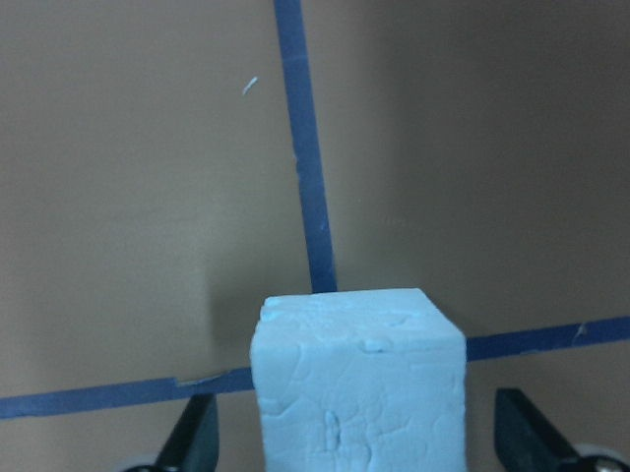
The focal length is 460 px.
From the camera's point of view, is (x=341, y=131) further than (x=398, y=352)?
Yes

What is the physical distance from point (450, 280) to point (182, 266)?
10.6 centimetres

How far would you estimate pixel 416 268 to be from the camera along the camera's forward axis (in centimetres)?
18.1

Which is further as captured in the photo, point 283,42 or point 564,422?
point 564,422

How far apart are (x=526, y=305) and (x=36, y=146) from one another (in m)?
0.201

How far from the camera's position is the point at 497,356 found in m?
0.187

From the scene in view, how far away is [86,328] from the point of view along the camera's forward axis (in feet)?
0.595

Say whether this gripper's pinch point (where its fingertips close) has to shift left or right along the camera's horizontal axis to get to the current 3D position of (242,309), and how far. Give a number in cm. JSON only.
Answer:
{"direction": "left", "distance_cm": 4.2}

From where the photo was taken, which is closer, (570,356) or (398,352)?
(398,352)

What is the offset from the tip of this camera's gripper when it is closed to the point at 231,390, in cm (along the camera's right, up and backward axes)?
(-4.8, -0.6, -2.7)

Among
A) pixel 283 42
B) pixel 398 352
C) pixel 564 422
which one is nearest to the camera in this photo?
pixel 398 352

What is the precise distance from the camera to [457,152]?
0.576 ft

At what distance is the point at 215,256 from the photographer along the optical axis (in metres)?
0.179

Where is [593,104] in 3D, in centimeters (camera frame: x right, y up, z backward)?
(10.5, 5.0, -17.4)

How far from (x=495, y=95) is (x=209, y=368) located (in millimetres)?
155

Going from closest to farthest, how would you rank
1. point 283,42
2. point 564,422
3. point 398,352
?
point 398,352
point 283,42
point 564,422

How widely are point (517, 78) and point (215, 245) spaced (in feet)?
0.434

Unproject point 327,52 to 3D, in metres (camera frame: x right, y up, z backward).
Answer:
(0.003, 0.068, -0.170)

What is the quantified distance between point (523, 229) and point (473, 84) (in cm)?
6.0

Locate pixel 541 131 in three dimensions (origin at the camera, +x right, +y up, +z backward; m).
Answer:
(0.086, 0.040, -0.175)

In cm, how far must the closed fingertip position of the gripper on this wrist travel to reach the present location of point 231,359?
5.4

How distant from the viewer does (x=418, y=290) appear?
178 millimetres

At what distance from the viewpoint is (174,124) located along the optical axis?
172 millimetres

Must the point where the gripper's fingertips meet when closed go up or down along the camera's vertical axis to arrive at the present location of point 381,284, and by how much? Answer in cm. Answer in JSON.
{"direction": "up", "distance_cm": 3.9}

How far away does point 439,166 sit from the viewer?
176mm

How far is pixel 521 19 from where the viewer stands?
170 millimetres

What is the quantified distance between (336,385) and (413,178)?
8.6cm
